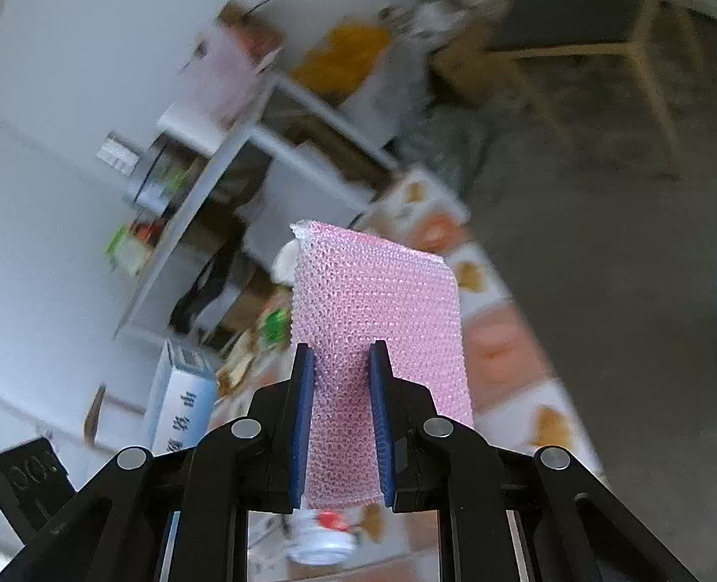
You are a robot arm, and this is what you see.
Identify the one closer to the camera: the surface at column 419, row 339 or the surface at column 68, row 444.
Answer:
Pretty sure it's the surface at column 419, row 339.
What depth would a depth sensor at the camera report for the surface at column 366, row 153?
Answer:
It's 1.69 metres away.
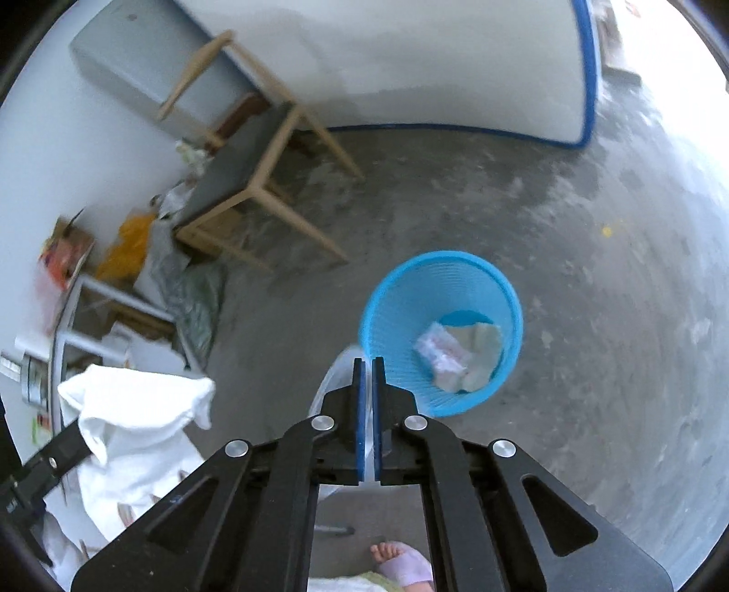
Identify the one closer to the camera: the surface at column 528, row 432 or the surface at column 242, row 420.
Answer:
Pretty sure it's the surface at column 528, row 432.
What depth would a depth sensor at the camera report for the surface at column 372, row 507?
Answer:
It's 0.54 metres away.
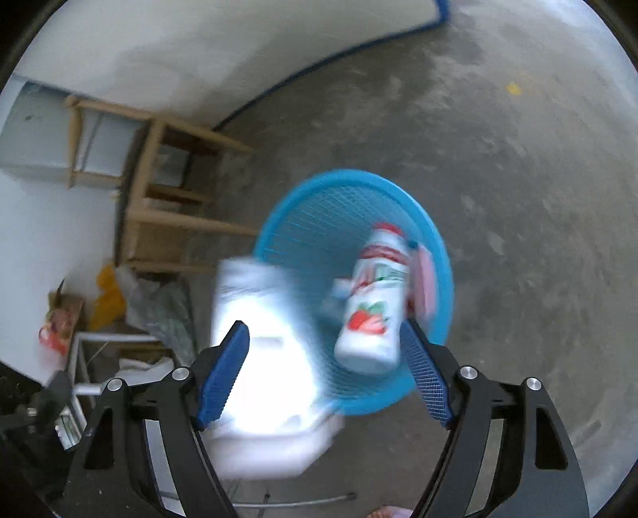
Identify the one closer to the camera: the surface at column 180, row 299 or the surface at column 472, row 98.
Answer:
Pretty sure it's the surface at column 472, row 98.
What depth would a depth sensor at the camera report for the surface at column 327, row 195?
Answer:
It's 0.33 metres away.
